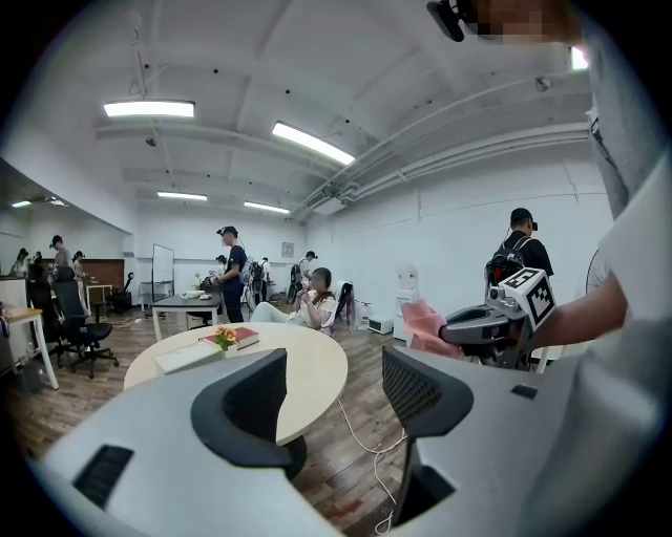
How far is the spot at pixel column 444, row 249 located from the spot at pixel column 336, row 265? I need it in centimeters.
282.1 cm
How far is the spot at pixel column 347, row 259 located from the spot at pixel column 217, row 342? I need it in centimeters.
373.4 cm
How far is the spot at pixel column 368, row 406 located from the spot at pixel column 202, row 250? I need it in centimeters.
544.0 cm
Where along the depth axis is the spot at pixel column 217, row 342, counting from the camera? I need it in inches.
21.1 in
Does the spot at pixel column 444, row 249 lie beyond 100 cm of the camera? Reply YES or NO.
YES
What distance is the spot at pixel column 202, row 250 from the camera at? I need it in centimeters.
394.0 cm
